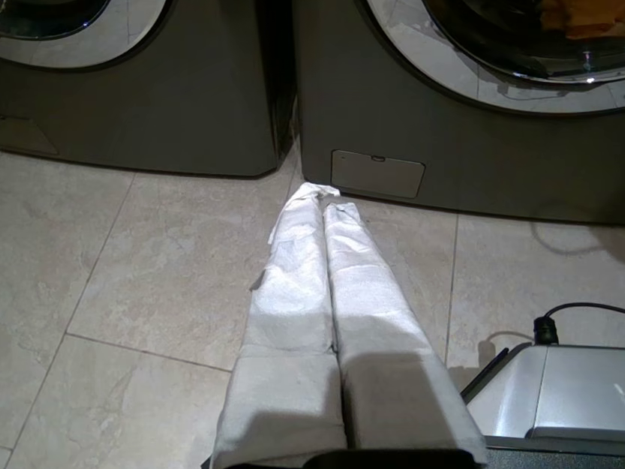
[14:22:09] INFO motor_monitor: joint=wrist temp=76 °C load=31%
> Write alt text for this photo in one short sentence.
White-wrapped gripper fingers point toward dark grey machines with round doors on a pale tiled floor.
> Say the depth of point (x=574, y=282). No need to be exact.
100 centimetres
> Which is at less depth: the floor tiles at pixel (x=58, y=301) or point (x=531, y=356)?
point (x=531, y=356)
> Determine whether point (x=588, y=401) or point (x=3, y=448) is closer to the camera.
point (x=588, y=401)
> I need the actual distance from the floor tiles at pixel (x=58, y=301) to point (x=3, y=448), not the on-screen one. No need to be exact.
31 centimetres
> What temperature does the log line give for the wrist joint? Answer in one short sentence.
The log line gives a wrist joint temperature of 76 °C.
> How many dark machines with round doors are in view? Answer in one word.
Two
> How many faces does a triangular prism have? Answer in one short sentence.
A triangular prism has five faces.
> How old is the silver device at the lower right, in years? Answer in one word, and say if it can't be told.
Unknown
